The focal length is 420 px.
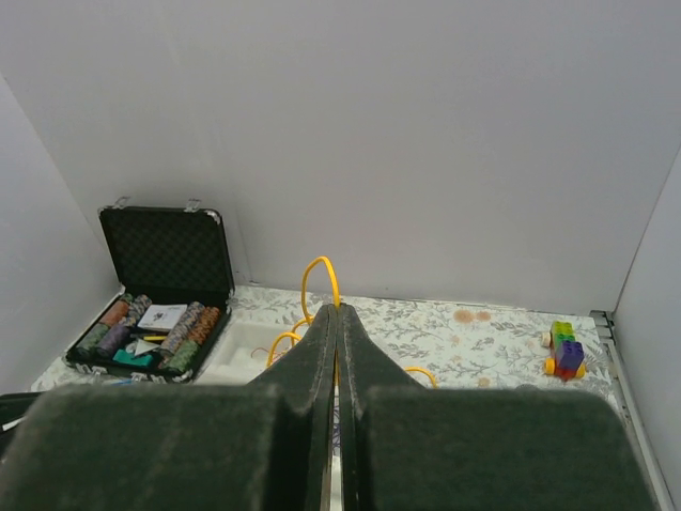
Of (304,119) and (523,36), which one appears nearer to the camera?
(523,36)

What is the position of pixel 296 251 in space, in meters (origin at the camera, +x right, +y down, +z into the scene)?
(-0.098, -0.008, 0.945)

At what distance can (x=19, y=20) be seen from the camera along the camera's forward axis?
761 mm

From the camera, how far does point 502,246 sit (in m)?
0.810

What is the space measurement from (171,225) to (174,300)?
0.184 m

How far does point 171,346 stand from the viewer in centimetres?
83.9

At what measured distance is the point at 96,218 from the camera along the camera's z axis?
1030 mm

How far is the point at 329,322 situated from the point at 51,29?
0.927 meters

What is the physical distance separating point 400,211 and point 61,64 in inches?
27.75

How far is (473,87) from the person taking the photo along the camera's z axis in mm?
654

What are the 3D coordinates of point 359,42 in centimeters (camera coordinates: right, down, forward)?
(3.0, -33.2, 65.4)

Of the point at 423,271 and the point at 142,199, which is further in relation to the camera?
the point at 142,199

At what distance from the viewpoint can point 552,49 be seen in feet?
1.962

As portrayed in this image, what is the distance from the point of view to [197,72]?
744 mm

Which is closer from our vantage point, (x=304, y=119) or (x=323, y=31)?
(x=323, y=31)

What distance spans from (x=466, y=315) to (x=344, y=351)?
823mm

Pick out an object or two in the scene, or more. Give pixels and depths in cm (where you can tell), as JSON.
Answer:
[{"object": "yellow cable", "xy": [335, 281]}, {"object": "blocks", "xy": [563, 353], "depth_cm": 70.2}]

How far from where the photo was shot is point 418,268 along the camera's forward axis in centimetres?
89.1
